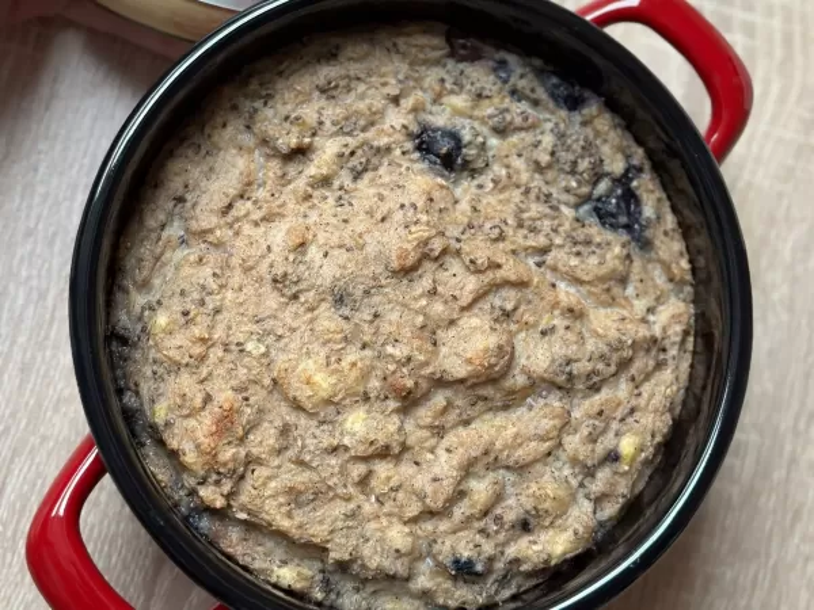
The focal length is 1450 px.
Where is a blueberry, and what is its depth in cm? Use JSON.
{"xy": [617, 209], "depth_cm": 24.7}
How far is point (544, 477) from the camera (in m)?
0.24
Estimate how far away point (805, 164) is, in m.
0.29
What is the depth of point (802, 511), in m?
0.28
